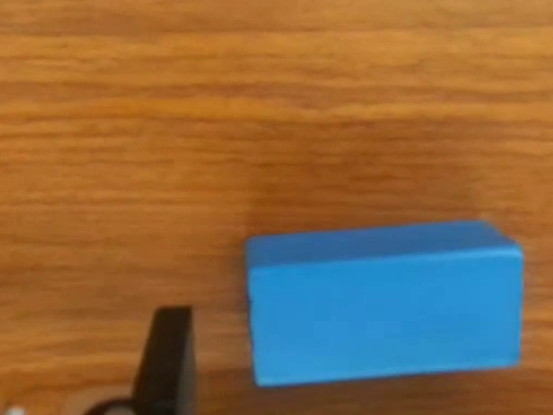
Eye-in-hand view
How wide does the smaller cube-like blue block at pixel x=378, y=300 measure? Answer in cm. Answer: around 3.5 cm
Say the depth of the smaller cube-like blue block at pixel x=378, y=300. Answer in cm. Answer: around 17.3 cm
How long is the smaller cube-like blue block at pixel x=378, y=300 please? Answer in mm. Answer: around 59 mm
